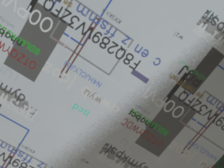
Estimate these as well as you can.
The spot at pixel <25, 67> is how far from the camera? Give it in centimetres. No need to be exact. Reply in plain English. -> Seen from the camera, the spot at pixel <25, 67> lies at a depth of 14 centimeters.
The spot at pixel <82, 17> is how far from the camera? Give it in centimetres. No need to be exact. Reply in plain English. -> Seen from the camera, the spot at pixel <82, 17> lies at a depth of 14 centimeters.
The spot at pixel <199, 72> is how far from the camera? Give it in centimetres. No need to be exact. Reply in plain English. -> Seen from the camera, the spot at pixel <199, 72> lies at a depth of 16 centimeters.
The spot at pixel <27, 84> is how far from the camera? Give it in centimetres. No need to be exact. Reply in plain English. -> Seen from the camera, the spot at pixel <27, 84> lies at a depth of 14 centimeters.
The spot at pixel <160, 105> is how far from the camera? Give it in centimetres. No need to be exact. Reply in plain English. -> Seen from the camera, the spot at pixel <160, 105> lies at a depth of 16 centimeters.
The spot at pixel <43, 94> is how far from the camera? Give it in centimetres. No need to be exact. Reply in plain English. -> Seen from the camera, the spot at pixel <43, 94> lies at a depth of 15 centimeters.
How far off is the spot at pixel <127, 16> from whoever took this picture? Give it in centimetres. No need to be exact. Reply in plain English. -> The photo places the spot at pixel <127, 16> at a depth of 15 centimeters.
